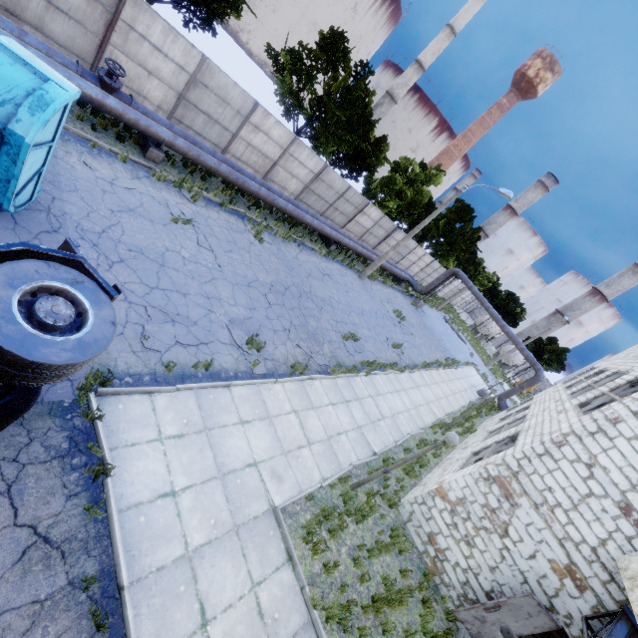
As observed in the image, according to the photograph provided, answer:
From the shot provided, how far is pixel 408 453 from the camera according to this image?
12.5 meters

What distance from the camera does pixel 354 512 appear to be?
8305 millimetres

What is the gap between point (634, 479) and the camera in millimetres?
7164

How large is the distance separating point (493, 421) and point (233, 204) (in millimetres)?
19960

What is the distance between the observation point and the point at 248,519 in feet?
21.1

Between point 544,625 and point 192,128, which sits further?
point 192,128

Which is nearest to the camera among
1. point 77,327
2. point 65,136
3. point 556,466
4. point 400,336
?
point 77,327

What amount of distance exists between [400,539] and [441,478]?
2.53m

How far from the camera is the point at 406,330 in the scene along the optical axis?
941 inches

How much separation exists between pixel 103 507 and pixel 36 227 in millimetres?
6082

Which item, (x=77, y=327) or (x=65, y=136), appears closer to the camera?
(x=77, y=327)

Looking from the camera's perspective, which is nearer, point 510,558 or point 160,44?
point 510,558

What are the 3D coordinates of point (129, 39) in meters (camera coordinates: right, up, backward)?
(-6.82, 10.05, -11.46)

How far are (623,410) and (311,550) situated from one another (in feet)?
25.6

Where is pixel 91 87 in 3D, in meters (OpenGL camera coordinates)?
(-7.05, 7.17, -9.87)

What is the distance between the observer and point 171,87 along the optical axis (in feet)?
43.2

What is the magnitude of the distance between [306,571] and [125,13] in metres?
17.5

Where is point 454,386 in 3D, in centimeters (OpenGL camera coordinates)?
(1022, -509, -2412)

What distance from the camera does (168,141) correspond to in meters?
12.0

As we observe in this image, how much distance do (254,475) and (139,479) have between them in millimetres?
2470

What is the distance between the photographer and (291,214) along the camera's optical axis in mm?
17859

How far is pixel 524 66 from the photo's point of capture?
2611 inches

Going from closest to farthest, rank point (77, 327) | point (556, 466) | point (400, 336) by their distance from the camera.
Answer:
point (77, 327)
point (556, 466)
point (400, 336)
